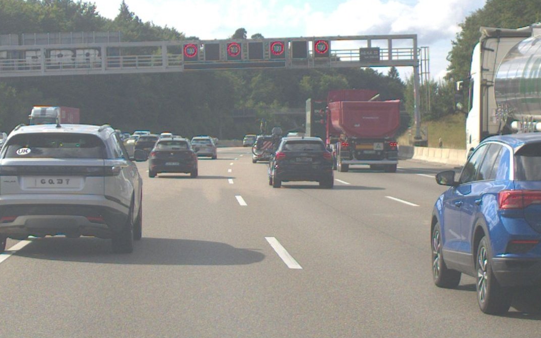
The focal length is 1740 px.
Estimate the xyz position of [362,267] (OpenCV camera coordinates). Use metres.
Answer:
(1.05, 1.12, 19.91)

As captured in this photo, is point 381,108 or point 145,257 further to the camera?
point 381,108

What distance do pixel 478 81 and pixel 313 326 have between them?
25042mm

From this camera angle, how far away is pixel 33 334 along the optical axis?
1299 cm

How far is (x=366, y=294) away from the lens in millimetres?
16631

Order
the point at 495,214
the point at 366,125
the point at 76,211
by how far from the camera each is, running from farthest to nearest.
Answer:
the point at 366,125, the point at 76,211, the point at 495,214

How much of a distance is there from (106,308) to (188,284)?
9.09 feet

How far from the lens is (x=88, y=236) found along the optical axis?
790 inches

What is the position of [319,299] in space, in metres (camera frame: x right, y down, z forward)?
(0.46, 1.20, 16.04)

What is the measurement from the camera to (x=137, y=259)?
2084 cm

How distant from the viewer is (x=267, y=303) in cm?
1558

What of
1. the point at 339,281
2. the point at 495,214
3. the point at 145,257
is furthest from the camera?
the point at 145,257

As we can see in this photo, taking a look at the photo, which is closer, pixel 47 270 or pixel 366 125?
pixel 47 270

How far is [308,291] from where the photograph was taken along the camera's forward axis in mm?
16839

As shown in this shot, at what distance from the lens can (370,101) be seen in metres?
72.4

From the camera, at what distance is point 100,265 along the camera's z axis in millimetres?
19813

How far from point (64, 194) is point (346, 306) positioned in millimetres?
5379

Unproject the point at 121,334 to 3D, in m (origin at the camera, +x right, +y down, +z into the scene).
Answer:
(-1.12, 1.24, 13.07)

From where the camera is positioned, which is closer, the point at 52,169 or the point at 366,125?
the point at 52,169

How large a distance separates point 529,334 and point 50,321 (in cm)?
385

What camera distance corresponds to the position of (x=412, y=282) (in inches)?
711

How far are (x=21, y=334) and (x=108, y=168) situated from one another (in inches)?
276

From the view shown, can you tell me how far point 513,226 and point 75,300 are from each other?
13.6ft
